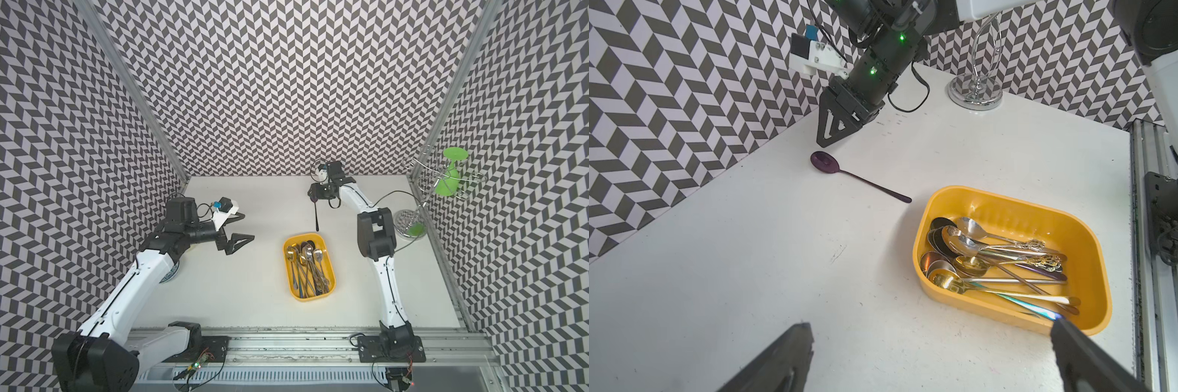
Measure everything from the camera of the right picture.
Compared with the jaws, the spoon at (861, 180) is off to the left.
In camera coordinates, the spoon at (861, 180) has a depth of 0.48 m.
